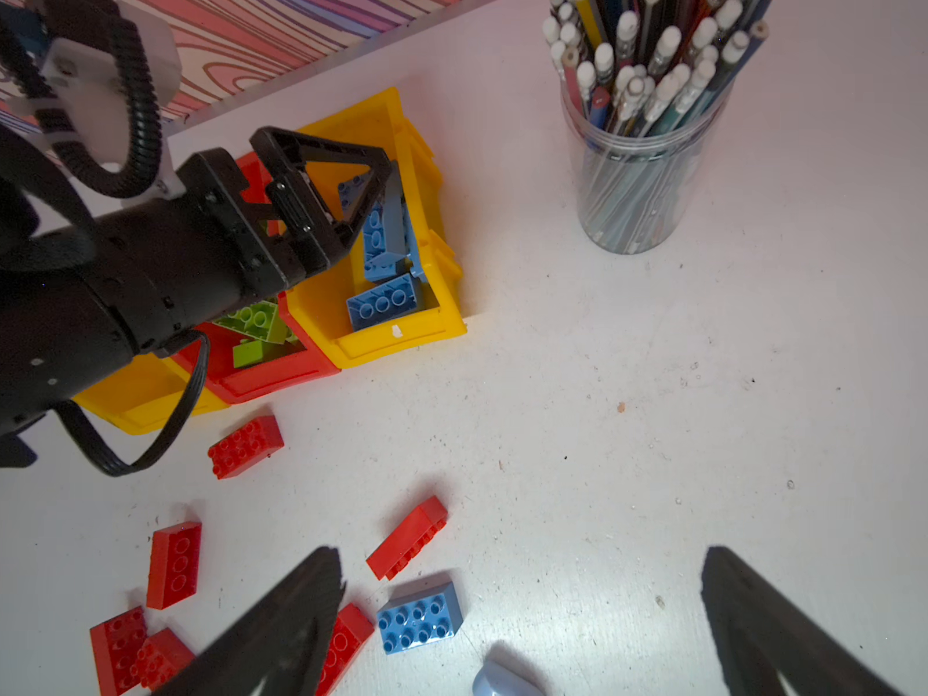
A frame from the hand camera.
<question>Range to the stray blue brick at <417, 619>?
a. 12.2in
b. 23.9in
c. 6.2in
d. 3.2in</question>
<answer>a.</answer>
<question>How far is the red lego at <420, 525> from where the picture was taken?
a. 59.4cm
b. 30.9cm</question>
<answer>b.</answer>
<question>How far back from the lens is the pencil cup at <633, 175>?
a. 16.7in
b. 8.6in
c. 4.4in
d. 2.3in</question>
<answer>b.</answer>
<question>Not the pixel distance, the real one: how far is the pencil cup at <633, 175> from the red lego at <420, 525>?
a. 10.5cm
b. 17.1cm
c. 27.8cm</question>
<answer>c.</answer>
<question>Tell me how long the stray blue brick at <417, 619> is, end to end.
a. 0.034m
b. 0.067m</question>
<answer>b.</answer>
